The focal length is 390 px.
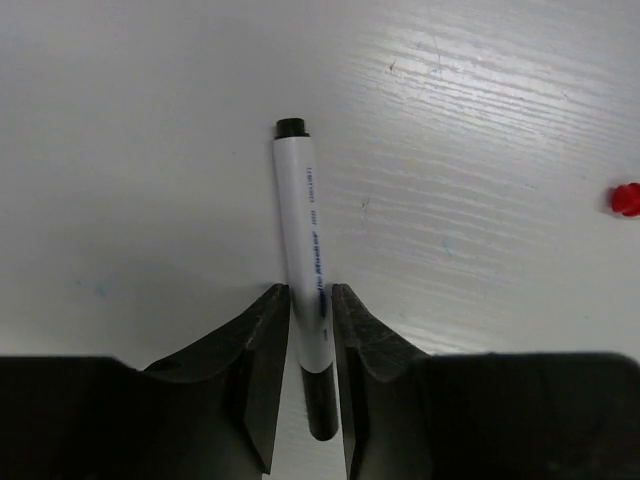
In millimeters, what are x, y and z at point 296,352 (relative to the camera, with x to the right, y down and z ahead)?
(-10, 42, 153)

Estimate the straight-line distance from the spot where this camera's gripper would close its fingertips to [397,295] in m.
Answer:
0.035

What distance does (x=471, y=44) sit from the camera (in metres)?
0.136

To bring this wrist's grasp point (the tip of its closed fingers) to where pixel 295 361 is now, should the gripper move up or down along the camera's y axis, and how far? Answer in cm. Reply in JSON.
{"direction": "down", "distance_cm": 2.9}

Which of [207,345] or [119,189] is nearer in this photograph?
[207,345]

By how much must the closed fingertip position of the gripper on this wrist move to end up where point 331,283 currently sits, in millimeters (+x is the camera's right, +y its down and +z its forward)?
(9, -2, 0)

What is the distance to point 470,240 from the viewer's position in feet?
0.488

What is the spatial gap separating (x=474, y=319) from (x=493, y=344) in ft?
0.046

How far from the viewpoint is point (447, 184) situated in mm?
145

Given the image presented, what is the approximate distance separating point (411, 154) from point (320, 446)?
123mm

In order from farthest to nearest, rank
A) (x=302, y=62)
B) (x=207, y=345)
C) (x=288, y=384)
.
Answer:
1. (x=288, y=384)
2. (x=302, y=62)
3. (x=207, y=345)

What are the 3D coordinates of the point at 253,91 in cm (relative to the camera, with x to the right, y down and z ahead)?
(-2.4, -5.4, 13.6)

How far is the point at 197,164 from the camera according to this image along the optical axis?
140 mm

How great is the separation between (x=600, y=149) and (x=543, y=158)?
0.022m

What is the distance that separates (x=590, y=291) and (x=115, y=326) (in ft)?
0.613

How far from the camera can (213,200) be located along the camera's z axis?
0.466ft

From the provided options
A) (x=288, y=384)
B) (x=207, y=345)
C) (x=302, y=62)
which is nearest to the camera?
(x=207, y=345)

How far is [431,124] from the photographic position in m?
0.141

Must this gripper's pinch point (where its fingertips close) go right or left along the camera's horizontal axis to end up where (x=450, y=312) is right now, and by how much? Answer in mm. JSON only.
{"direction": "right", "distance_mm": 56}

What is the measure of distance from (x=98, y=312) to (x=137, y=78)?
8.7 centimetres

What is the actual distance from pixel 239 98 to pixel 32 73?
0.070 metres

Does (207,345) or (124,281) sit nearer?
(207,345)

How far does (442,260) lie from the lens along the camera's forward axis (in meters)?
0.150

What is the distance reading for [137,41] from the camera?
0.131 meters

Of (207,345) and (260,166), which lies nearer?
(207,345)

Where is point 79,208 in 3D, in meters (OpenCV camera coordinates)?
(-0.088, -0.013, 0.140)

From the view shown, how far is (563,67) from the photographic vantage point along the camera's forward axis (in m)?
0.139
